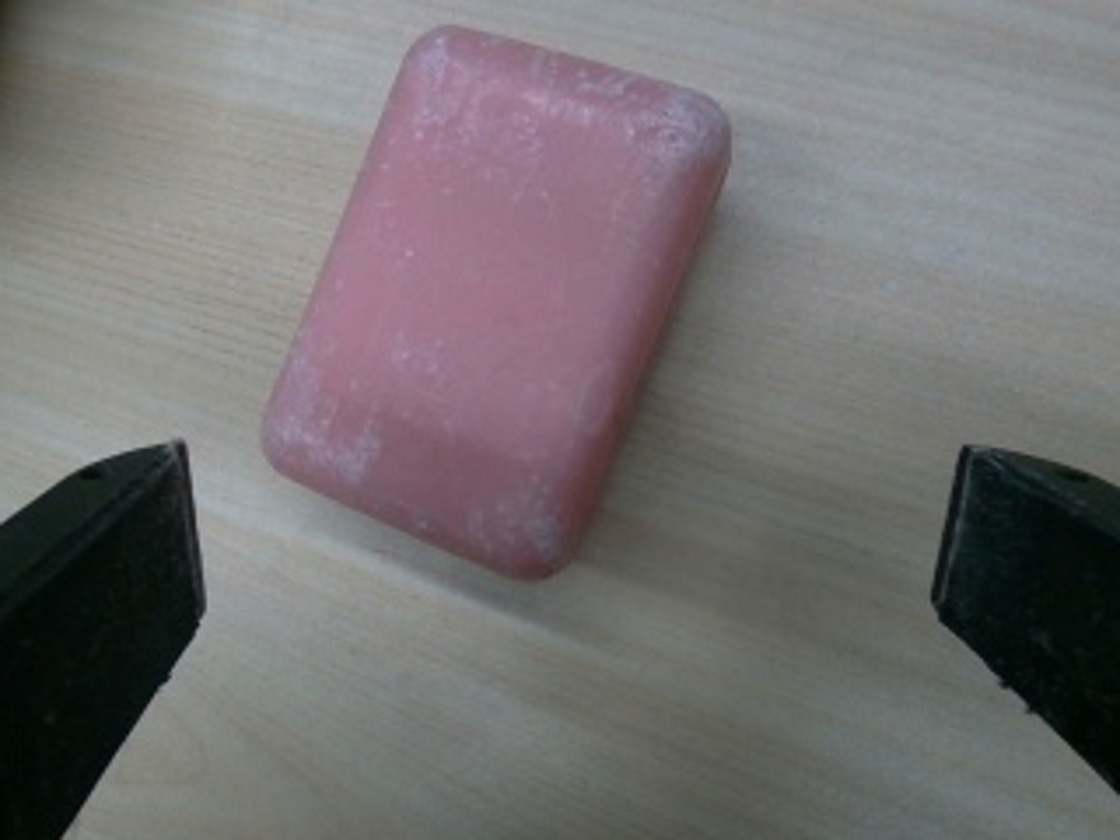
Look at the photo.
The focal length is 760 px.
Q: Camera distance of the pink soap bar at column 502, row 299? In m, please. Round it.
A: The pink soap bar at column 502, row 299 sits about 0.11 metres away.
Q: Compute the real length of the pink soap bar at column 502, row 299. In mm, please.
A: Around 74 millimetres, longest side.
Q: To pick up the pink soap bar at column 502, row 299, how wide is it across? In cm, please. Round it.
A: Close to 5 centimetres.
